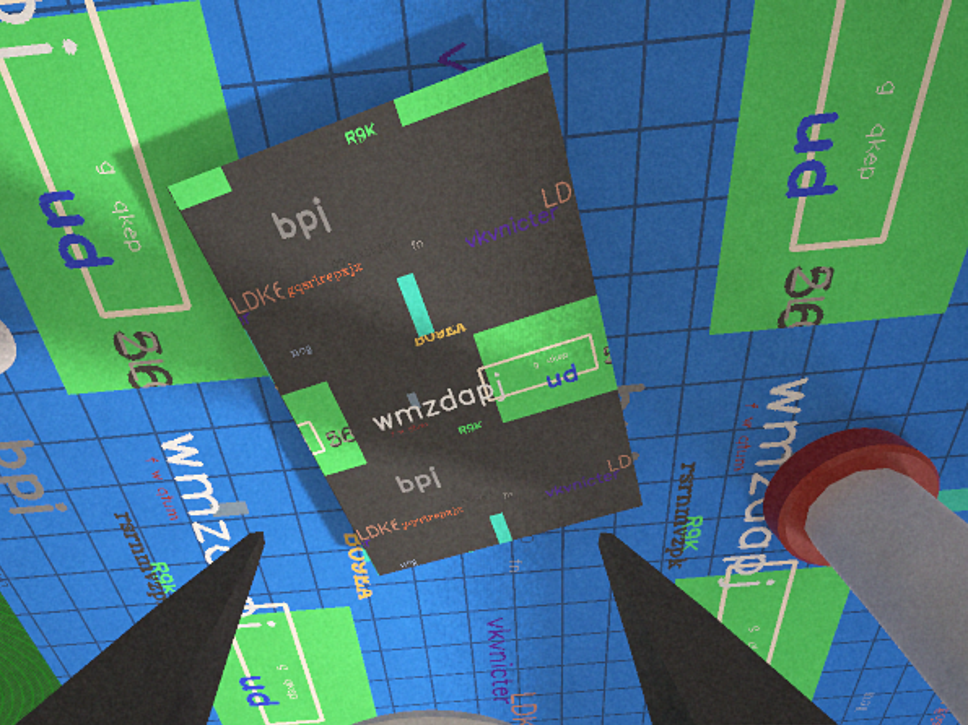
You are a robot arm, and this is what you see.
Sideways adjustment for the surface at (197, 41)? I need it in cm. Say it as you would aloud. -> Nine centimetres to the left.
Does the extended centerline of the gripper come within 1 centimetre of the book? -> No.
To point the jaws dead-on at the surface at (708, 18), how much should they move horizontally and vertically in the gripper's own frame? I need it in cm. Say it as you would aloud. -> Eleven centimetres to the right, fifteen centimetres up.
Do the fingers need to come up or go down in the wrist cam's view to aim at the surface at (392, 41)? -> Up.
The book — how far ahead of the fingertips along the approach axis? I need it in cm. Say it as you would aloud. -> Twelve centimetres.
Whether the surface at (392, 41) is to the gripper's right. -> No.
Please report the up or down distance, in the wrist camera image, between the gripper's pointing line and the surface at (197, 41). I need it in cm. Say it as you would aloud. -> Fourteen centimetres up.
